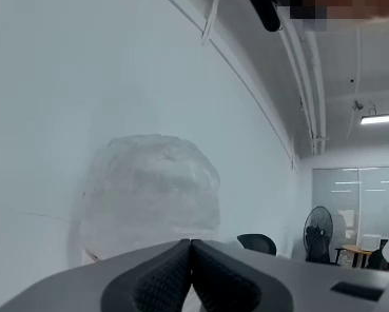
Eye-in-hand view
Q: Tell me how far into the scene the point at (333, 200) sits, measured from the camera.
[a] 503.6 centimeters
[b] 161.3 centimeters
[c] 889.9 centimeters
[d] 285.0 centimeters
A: d
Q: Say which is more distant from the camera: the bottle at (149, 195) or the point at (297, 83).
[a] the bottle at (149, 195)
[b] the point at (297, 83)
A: b
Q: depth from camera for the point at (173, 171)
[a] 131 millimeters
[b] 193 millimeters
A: b
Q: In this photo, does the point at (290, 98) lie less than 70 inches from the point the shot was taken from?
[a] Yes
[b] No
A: b
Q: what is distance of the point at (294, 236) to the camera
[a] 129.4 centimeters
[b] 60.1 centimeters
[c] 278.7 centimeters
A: c
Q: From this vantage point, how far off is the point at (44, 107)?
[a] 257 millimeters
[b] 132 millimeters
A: a
